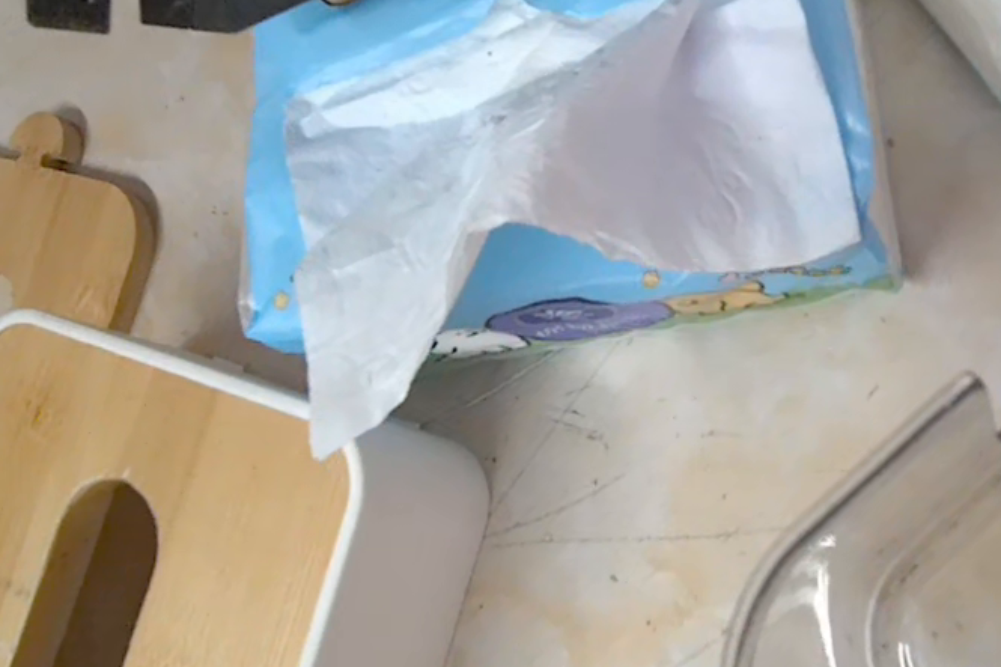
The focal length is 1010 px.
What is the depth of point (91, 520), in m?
0.230
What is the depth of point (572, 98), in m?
0.178
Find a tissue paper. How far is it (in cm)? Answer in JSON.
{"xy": [643, 128], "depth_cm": 18.5}
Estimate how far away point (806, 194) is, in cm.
18.8
